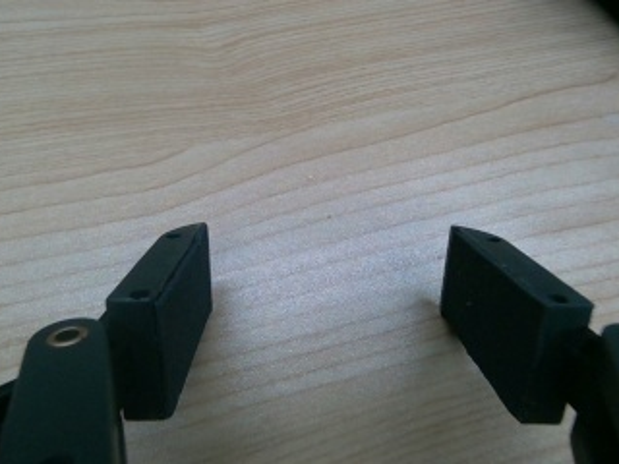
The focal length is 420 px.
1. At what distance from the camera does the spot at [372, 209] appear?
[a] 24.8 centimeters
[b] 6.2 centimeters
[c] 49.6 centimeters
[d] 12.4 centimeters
[d] 12.4 centimeters
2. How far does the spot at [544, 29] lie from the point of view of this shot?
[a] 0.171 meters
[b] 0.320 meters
[a] 0.171 meters
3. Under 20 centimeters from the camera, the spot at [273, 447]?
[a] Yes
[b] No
[a] Yes
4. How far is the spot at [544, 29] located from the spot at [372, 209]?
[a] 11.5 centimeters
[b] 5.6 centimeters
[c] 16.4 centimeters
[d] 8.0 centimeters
[a] 11.5 centimeters
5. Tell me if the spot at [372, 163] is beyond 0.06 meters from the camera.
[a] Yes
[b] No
[a] Yes
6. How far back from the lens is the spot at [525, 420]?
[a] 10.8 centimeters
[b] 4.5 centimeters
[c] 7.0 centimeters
[c] 7.0 centimeters
